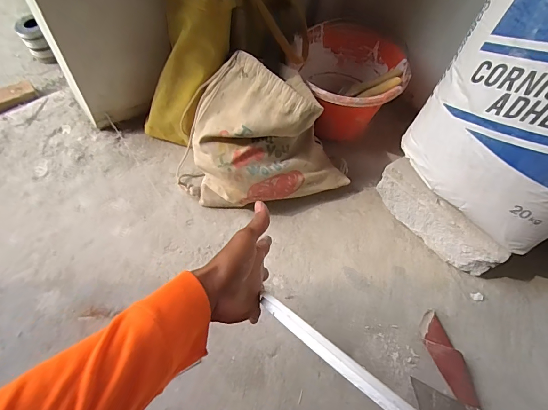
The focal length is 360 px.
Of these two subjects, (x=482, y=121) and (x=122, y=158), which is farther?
(x=122, y=158)

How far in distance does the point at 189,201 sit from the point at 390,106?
1.694 ft

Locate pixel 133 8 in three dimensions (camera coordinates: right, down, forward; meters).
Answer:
(-0.253, -0.356, 0.645)

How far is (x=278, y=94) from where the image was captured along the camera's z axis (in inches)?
23.24

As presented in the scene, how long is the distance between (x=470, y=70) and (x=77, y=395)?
0.57 meters

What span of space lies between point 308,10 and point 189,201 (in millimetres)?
520

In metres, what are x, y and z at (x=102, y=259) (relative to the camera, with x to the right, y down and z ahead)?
(-0.302, 0.097, 0.628)

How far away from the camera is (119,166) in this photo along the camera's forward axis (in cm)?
73.9

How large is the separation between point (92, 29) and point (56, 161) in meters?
0.28

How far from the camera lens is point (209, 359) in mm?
565

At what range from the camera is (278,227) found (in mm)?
702

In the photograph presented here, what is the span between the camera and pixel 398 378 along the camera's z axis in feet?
1.87

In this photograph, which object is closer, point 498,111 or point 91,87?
point 498,111

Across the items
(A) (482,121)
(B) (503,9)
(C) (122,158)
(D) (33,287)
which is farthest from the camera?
(C) (122,158)

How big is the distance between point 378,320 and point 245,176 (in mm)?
343

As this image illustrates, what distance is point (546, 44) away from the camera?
0.40 metres

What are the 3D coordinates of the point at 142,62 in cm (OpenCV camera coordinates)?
(-26.3, -28.6, 71.7)

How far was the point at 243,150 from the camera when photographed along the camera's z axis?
63.8 centimetres

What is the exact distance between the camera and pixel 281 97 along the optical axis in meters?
0.59

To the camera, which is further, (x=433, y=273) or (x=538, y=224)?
(x=433, y=273)

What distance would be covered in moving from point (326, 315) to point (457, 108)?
387 mm

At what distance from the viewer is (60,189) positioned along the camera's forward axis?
2.303ft

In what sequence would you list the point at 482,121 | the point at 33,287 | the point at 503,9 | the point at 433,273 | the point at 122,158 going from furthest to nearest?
1. the point at 122,158
2. the point at 433,273
3. the point at 33,287
4. the point at 482,121
5. the point at 503,9
